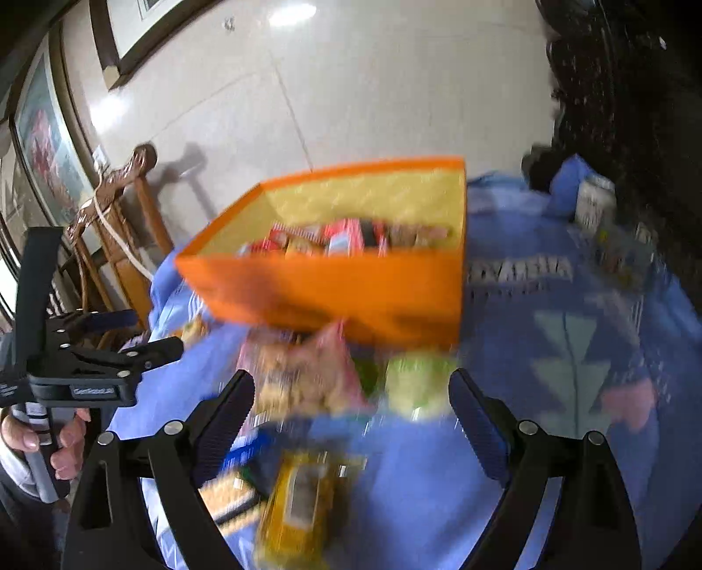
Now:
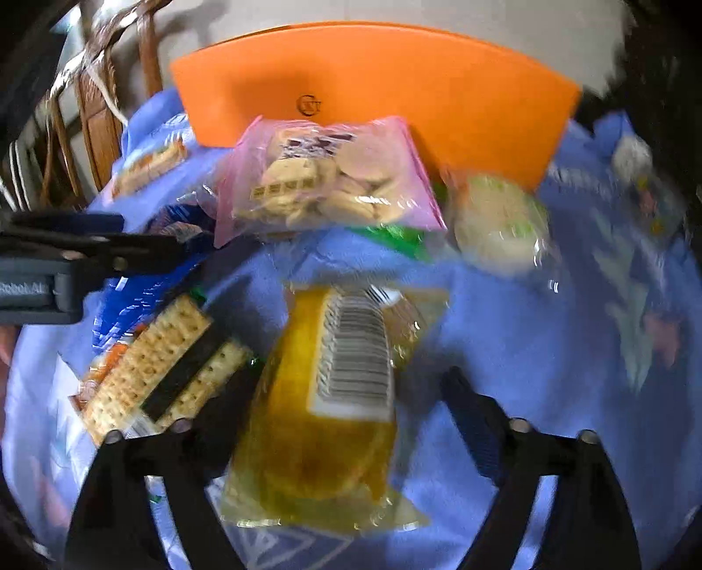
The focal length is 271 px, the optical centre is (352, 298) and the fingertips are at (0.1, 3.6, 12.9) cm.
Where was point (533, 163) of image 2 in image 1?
[446, 325]
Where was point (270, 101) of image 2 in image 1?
[257, 293]
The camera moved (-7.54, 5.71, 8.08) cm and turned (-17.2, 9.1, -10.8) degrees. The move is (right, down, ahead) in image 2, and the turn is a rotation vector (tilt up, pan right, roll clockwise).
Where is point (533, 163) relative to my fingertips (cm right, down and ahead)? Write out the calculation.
Same point in image 1: (446, 325)
Lens distortion: too large to triangulate
Estimated depth ~ 13.1 cm
Right of the camera ~ 11.8 cm
Down from the camera ~ -8.8 cm
Offset = (right, down, depth) - fingertips = (11.8, -8.8, 13.1) - (0.1, 3.6, 12.9) = (11.7, -12.4, 0.2) cm
Between the fingers? no
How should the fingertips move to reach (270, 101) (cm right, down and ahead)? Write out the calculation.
Same point in image 1: (257, 293)
Lens distortion: too large to triangulate
Estimated depth ~ 16.2 cm
Right of the camera ~ -6.4 cm
Down from the camera ~ -15.3 cm
Offset = (right, down, depth) - fingertips = (-6.4, -15.3, 16.2) - (0.1, 3.6, 12.9) = (-6.5, -18.9, 3.3) cm
Between the fingers? no
